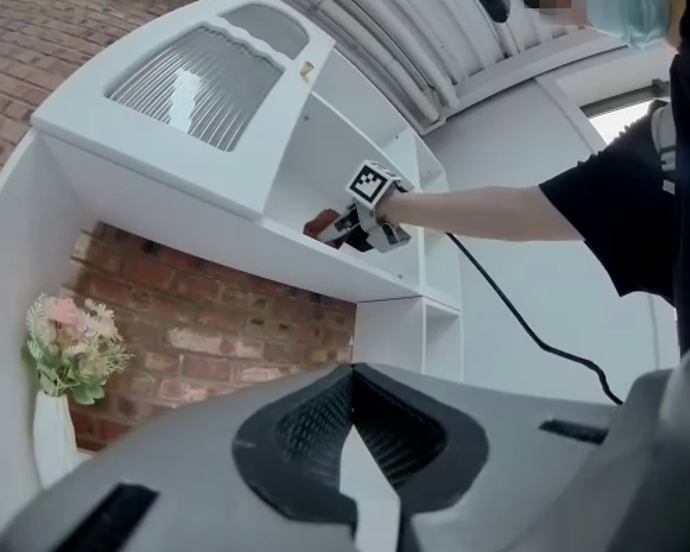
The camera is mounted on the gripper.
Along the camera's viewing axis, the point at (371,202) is 13.5 inches out.
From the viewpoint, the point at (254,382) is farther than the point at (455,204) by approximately 7.5 inches.
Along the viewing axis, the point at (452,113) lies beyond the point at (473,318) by 9.7 inches.
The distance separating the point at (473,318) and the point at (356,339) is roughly 27.5 inches.
